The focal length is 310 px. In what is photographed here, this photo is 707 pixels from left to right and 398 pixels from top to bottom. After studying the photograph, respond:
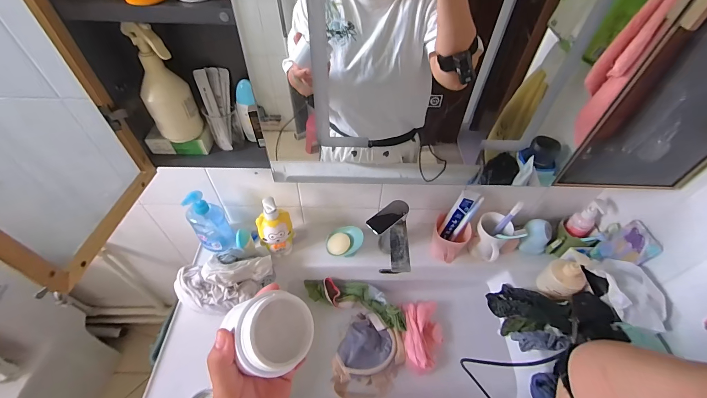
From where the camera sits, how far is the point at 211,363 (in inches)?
9.93

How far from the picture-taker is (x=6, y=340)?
0.875 m

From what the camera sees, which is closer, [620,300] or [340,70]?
[620,300]

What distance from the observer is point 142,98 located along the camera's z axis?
0.465 meters

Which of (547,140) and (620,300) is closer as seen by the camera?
(620,300)

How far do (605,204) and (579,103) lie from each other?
0.278 m

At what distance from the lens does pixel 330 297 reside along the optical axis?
79.0cm

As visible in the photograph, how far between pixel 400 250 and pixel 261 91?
5.767 ft

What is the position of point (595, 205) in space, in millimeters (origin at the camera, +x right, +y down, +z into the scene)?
(568, 15, 723)

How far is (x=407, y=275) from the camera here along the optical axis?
2.690ft

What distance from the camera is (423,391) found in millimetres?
684

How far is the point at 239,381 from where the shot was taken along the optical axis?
0.263m

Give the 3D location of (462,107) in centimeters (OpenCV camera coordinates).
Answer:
(73.9, -62.1, 209.7)

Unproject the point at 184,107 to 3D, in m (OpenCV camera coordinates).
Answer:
(-0.264, -0.142, 0.480)

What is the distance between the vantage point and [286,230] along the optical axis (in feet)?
2.354

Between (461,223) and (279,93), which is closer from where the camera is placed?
(461,223)

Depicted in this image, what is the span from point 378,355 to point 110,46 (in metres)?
0.758

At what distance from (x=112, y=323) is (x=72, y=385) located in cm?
24.0

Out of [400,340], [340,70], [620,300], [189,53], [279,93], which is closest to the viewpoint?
[189,53]

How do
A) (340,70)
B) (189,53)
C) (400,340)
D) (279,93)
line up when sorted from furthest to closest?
1. (279,93)
2. (340,70)
3. (400,340)
4. (189,53)

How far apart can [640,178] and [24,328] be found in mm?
1631

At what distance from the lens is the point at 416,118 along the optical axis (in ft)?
3.090

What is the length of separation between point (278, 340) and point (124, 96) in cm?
43.7
